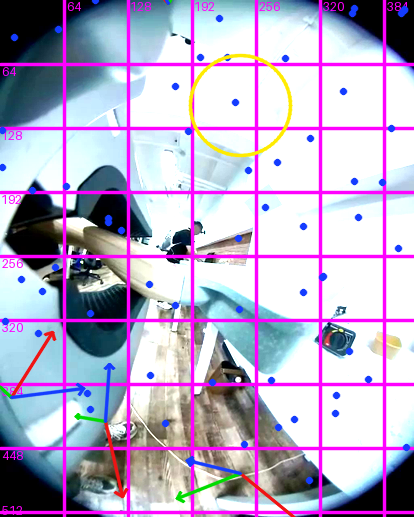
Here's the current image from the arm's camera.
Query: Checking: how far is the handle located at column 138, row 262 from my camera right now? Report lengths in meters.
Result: 0.08
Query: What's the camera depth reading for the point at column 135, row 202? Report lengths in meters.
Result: 0.07
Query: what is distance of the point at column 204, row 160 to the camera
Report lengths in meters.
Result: 2.29
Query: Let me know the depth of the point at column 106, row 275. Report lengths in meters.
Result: 2.50
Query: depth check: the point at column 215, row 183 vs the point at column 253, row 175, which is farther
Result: point at column 215, row 183
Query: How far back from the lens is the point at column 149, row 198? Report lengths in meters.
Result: 5.00
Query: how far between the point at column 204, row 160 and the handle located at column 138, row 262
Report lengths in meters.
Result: 3.14
